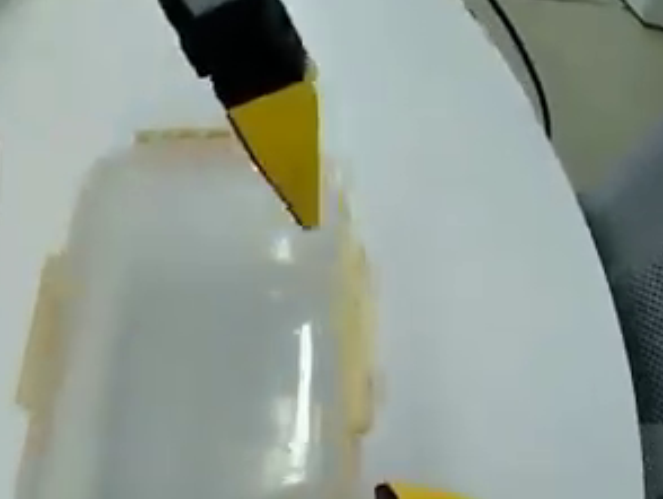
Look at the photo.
Q: Camera distance of the spot at column 39, row 398?
Options: 204 mm | 346 mm
A: 204 mm
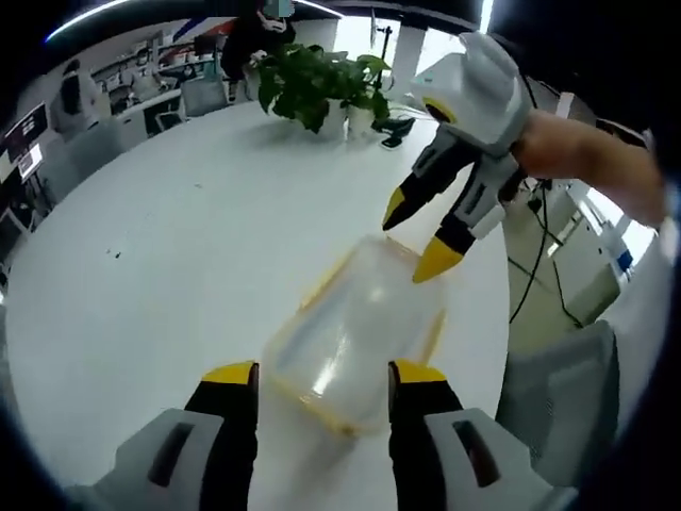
Q: Camera distance of the spot at column 275, row 385?
Options: 49 mm | 96 mm | 376 mm | 190 mm
A: 190 mm
